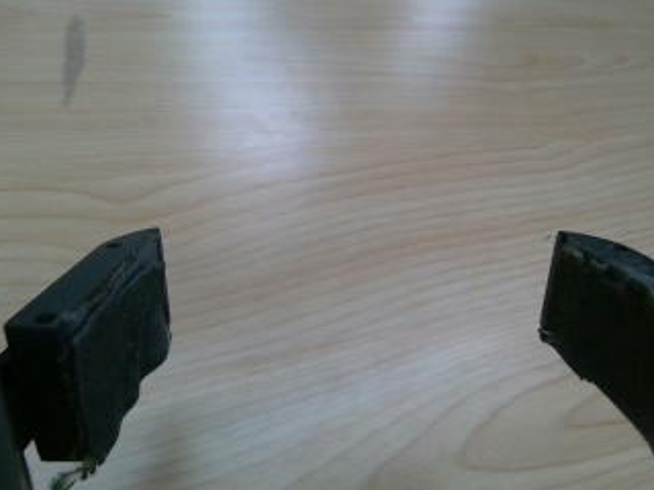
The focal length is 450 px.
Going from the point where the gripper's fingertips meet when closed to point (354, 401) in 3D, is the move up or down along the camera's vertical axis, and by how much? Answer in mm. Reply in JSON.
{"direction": "down", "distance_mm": 38}

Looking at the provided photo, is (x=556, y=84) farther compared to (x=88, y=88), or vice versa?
(x=556, y=84)

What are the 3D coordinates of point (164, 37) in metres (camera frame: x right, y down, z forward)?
(-0.092, -0.118, 0.247)

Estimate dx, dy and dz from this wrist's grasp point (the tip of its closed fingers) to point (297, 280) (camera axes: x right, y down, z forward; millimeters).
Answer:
(-16, 5, 41)

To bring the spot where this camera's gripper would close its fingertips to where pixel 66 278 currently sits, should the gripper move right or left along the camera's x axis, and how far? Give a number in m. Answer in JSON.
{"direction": "left", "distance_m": 0.048}

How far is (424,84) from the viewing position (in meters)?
0.266

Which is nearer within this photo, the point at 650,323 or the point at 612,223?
the point at 650,323

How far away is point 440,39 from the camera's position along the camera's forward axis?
31.5cm

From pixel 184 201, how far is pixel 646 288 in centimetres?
14.5

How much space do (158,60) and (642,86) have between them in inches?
13.05

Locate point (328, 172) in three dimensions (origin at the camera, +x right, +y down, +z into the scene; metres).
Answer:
(0.000, -0.032, 0.196)

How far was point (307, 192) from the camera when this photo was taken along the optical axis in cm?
18.5

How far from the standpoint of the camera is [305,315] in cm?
14.6

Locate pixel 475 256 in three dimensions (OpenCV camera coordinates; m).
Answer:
(0.059, 0.005, 0.179)

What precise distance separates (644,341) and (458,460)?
7.0cm

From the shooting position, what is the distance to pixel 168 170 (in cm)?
17.9

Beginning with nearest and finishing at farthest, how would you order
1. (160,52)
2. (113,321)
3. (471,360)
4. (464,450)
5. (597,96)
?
(113,321)
(464,450)
(471,360)
(160,52)
(597,96)

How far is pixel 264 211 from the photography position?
174mm

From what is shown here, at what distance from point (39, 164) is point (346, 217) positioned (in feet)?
0.399

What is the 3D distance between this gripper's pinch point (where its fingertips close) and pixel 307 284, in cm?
4.3

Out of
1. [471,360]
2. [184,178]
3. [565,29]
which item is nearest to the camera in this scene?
[471,360]

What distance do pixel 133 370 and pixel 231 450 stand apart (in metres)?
0.048

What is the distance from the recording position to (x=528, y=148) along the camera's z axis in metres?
0.241

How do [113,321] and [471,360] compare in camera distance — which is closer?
[113,321]

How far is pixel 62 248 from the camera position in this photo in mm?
145

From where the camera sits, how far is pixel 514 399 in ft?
0.462

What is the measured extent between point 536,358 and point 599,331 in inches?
3.01
